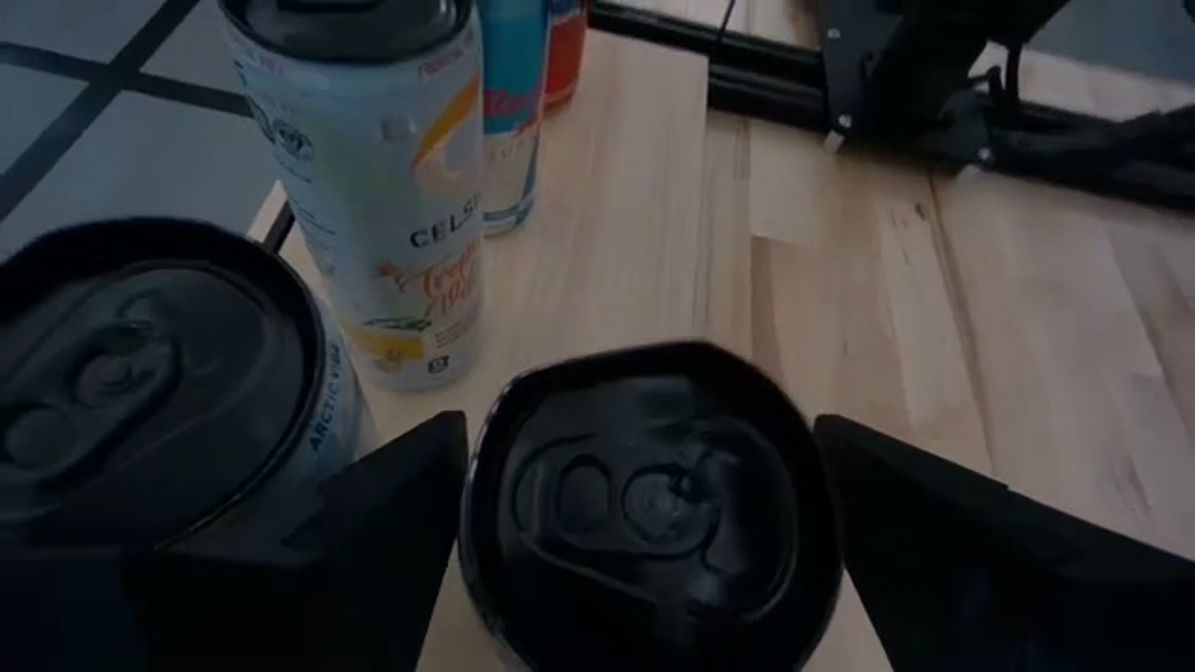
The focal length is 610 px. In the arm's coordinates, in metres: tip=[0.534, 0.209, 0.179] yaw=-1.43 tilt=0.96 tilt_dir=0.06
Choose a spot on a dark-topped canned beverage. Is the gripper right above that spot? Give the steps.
Dark-topped canned beverage: at (645, 504)
Where the gripper would land: (657, 447)
Gap right in the picture ≈ -0.005 m
Gap up in the picture ≈ -0.013 m
Picture right, in the arm's axes = (cos(yaw), sin(yaw)) = (cos(-1.43), sin(-1.43)) = (0.140, -0.990)
Picture up, in the arm's axes = (-sin(yaw), cos(yaw)) = (0.990, 0.140)
Move = gap right × picture right + gap up × picture up = -0.005 × (0.140, -0.990) + (-0.013) × (0.990, 0.140) = (-0.014, 0.003) m
New position = tip + move = (0.534, 0.209) + (-0.014, 0.003) = (0.520, 0.212) m
Distance to move = √((-0.014)² + 0.003²) = 0.014 m
Lined up (within 0.02 m)? 0.014 < 0.02, so yes
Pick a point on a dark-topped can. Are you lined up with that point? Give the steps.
Dark-topped can: at (131, 376)
Where the gripper would land: (657, 447)
Gap right in the picture ≈ -0.076 m
Gap up in the picture ≈ -0.004 m
Picture right, in the arm's axes = (cos(yaw), sin(yaw)) = (cos(-1.43), sin(-1.43)) = (0.140, -0.990)
Picture up, in the arm's axes = (-sin(yaw), cos(yaw)) = (0.990, 0.140)
Move = gap right × picture right + gap up × picture up = -0.076 × (0.140, -0.990) + (-0.004) × (0.990, 0.140) = (-0.015, 0.075) m
New position = tip + move = (0.534, 0.209) + (-0.015, 0.075) = (0.519, 0.284) m
Distance to move = √((-0.015)² + 0.075²) = 0.076 m
Lined up (within 0.02 m)? 0.076 ≥ 0.02, so no
